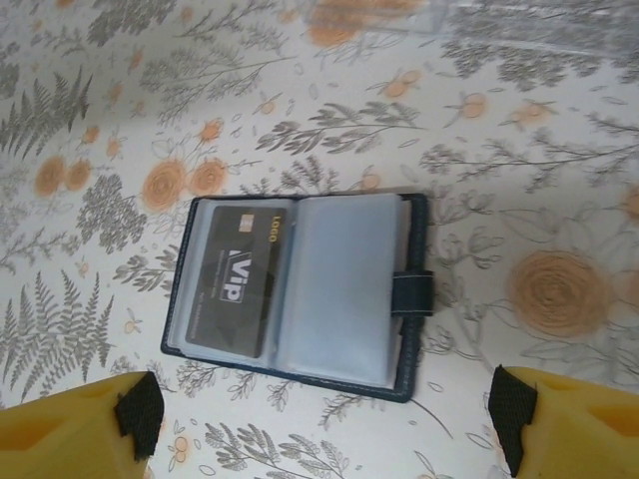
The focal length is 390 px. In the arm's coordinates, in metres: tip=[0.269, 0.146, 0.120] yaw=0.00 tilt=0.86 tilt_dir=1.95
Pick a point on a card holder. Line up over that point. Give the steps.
Card holder: at (351, 299)
Going straight down, the gripper lands at: (413, 381)
Offset right in the image ≈ -0.025 m
Offset up in the image ≈ 0.039 m
Image right, in the arm's axes = (cos(yaw), sin(yaw)) = (cos(0.00), sin(0.00)) = (1.000, 0.000)
Image up, in the arm's axes = (-sin(yaw), cos(yaw)) = (0.000, 1.000)
Move = offset right × image right + offset up × image up = -0.025 × (1.000, 0.000) + 0.039 × (0.000, 1.000) = (-0.025, 0.039) m
Goal = tip + move = (0.269, 0.146) + (-0.025, 0.039) = (0.244, 0.185) m
Distance to move = √((-0.025)² + 0.039²) = 0.046 m
Lined up already (within 0.02 m)? 0.046 ≥ 0.02, so no
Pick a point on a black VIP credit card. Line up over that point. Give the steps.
Black VIP credit card: at (232, 301)
Going straight down, the gripper lands at: (413, 381)
Offset right in the image ≈ -0.098 m
Offset up in the image ≈ 0.045 m
Image right, in the arm's axes = (cos(yaw), sin(yaw)) = (cos(0.00), sin(0.00)) = (1.000, 0.000)
Image up, in the arm's axes = (-sin(yaw), cos(yaw)) = (0.000, 1.000)
Move = offset right × image right + offset up × image up = -0.098 × (1.000, 0.000) + 0.045 × (0.000, 1.000) = (-0.098, 0.045) m
Goal = tip + move = (0.269, 0.146) + (-0.098, 0.045) = (0.171, 0.191) m
Distance to move = √((-0.098)² + 0.045²) = 0.108 m
Lined up already (within 0.02 m)? 0.108 ≥ 0.02, so no
